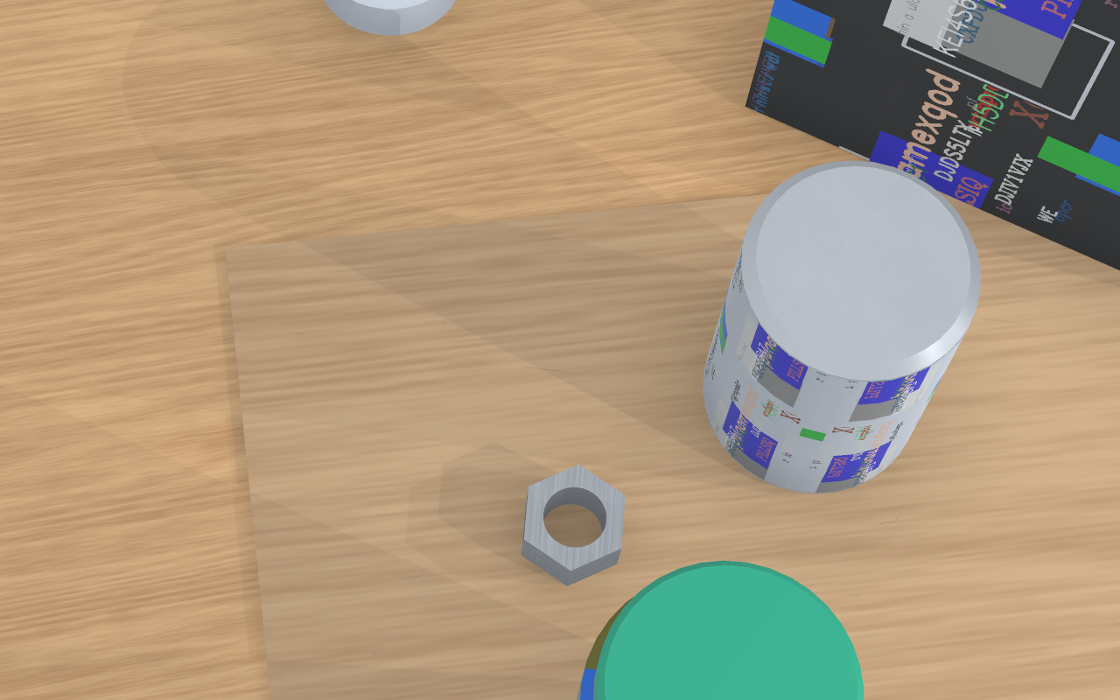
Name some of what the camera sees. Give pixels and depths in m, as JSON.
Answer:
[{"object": "can", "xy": [838, 325], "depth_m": 0.779}]

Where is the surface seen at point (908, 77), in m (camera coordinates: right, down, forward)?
(0.117, -0.091, 0.866)

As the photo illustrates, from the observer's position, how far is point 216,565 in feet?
2.81

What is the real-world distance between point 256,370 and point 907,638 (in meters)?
0.24

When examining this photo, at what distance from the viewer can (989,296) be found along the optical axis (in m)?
0.91

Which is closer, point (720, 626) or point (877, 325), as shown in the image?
point (720, 626)

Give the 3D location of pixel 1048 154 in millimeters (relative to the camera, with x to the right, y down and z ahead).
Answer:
(164, -66, 869)

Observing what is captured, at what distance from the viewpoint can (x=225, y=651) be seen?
84.4 cm

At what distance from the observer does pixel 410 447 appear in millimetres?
873

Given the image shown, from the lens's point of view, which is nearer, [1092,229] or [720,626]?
[720,626]

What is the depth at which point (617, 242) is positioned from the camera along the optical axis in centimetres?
90.7

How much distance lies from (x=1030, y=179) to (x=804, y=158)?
84 mm

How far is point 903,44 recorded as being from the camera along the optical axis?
2.788ft

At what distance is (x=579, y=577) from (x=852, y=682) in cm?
17.2

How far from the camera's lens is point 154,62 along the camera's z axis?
3.035ft

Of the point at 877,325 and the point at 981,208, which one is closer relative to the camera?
the point at 877,325

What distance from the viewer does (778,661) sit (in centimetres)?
70.1

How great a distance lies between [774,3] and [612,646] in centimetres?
26.1
